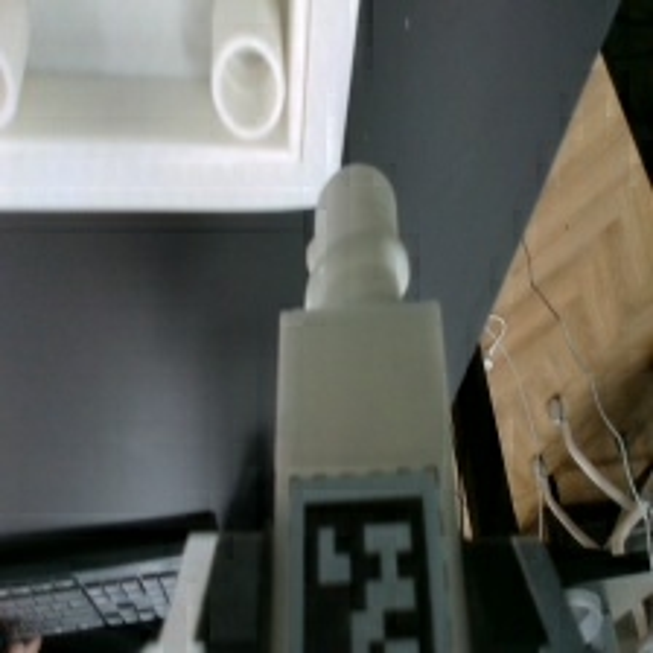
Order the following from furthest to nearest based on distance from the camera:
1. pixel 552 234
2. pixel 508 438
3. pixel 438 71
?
pixel 508 438 → pixel 552 234 → pixel 438 71

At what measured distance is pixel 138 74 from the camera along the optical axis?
0.757ft

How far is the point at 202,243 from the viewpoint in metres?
0.298

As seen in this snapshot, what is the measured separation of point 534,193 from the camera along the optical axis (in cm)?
31.9

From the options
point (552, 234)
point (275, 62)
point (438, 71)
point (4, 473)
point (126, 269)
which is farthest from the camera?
point (552, 234)

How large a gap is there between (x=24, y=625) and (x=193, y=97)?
47.6cm

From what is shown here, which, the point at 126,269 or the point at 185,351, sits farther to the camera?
the point at 185,351

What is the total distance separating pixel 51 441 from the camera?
388 millimetres

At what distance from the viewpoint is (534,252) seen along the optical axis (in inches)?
64.10

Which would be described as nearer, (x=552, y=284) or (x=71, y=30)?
(x=71, y=30)

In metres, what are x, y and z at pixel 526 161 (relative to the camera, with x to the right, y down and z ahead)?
(0.127, -0.059, 0.302)

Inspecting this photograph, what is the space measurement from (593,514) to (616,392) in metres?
0.436

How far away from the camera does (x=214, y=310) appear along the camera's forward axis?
1.092 feet

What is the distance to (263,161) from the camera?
23.3 cm

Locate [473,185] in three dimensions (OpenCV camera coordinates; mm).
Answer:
(94, -51, 306)

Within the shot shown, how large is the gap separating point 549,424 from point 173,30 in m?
2.323

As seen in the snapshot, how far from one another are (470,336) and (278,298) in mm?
170

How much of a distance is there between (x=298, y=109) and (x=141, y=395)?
22.5 cm

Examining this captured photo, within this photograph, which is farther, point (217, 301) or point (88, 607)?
point (88, 607)

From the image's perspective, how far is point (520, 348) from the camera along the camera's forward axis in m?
1.879

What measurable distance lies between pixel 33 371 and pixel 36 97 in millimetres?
165

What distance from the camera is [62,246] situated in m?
0.284

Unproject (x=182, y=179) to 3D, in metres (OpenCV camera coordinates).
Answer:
(-0.075, -0.040, 0.232)
